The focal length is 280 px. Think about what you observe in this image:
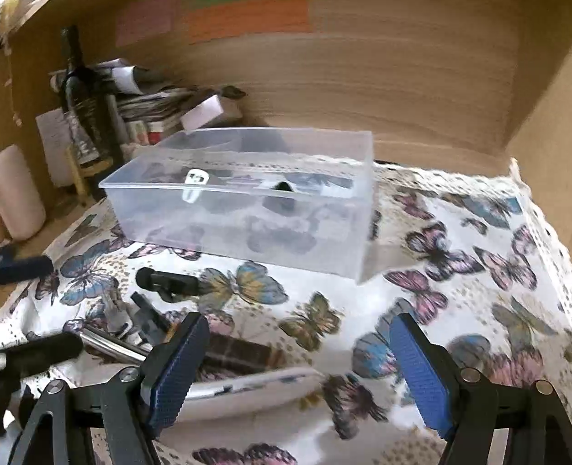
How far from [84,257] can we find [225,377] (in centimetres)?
22.7

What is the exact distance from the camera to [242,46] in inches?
14.63

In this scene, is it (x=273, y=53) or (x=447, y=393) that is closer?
(x=447, y=393)

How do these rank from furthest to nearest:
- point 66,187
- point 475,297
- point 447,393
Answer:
point 66,187
point 475,297
point 447,393

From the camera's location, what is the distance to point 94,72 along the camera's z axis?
0.976 feet

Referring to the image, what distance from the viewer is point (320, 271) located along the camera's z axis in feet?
0.757

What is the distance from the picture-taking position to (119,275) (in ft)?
0.786

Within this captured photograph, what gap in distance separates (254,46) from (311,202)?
0.331 metres

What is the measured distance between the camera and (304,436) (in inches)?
5.01

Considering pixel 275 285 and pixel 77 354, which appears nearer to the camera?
pixel 77 354

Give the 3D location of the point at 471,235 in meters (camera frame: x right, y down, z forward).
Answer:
(0.195, 0.001, 0.252)

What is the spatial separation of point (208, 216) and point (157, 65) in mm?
395

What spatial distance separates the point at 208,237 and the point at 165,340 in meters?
0.098

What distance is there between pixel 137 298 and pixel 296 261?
141 mm

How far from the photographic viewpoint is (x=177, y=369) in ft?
0.254

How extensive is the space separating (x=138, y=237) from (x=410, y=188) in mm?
331

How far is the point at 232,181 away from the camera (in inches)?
14.59

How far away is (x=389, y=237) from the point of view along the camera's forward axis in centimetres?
25.6

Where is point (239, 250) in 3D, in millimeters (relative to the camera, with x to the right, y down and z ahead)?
(-41, 16, 242)

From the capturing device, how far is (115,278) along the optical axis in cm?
23.6

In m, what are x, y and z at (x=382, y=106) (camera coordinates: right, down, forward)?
(0.141, -0.190, 0.374)

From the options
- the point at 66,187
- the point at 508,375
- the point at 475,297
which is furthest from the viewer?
the point at 66,187

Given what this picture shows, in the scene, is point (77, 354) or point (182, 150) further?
point (182, 150)
